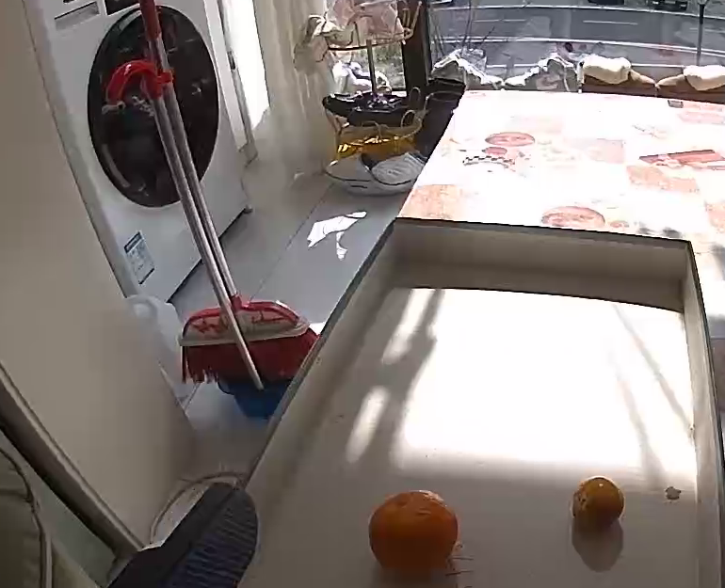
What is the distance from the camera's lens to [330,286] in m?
1.428

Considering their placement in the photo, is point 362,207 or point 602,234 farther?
point 362,207

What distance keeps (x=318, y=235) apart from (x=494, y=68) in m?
0.826

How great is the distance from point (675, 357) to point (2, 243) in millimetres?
746

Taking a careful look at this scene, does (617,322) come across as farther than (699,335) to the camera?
Yes

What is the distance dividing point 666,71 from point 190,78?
58.17 inches

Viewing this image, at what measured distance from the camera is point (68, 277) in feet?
2.505

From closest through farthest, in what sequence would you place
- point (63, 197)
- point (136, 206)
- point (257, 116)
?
point (63, 197) → point (136, 206) → point (257, 116)

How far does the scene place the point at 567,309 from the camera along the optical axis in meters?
0.353

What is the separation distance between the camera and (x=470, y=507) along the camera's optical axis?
0.252 m

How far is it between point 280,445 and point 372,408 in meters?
0.061

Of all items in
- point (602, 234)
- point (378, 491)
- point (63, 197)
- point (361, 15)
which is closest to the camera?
point (378, 491)

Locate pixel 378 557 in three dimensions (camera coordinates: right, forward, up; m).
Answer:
(0.003, 0.222, -0.108)

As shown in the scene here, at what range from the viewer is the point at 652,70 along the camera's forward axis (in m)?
1.658

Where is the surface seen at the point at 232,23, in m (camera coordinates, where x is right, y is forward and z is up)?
(-0.486, 1.815, 0.916)

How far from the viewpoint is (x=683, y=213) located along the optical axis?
42.6 cm

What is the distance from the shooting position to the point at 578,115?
24.47 inches

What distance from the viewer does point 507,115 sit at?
64.4 centimetres

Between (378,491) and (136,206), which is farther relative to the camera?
(136,206)

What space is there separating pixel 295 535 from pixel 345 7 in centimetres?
151.6

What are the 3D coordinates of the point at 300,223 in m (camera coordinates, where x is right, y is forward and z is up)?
(-0.186, 1.709, 0.207)

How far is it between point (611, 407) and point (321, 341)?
0.533 feet

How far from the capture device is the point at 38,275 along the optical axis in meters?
0.711
